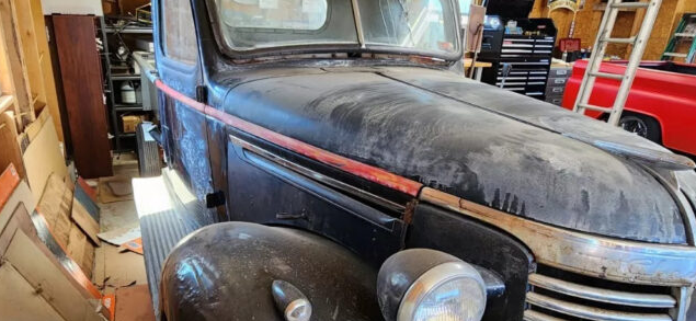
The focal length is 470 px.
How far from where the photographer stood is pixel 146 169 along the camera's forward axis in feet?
15.7

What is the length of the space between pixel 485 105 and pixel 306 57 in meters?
0.93

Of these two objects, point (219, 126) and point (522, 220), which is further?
point (219, 126)

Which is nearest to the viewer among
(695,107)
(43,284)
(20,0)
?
(43,284)

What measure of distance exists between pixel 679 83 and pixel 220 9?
5.49m

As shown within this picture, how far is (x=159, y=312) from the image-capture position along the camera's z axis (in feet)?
4.85

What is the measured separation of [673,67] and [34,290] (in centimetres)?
768

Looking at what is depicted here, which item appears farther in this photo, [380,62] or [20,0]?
[20,0]

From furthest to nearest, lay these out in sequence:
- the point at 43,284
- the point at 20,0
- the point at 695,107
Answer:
the point at 695,107, the point at 20,0, the point at 43,284

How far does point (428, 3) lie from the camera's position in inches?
101

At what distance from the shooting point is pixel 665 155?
1258mm

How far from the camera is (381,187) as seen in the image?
1.39 metres

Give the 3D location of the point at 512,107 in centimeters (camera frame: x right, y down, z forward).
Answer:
(50, -16, 156)

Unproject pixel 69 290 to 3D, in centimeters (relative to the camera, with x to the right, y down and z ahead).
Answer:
(-139, 65, 219)

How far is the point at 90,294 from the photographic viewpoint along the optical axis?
2486 mm

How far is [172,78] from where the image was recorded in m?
2.70

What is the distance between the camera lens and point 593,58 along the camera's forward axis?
5214 mm

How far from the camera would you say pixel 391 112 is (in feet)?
4.84

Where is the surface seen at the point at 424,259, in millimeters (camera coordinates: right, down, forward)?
(158, 211, 1012)

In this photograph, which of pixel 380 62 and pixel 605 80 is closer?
pixel 380 62

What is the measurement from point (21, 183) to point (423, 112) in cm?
223

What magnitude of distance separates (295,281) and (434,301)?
1.25 feet

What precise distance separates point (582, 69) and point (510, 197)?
606cm
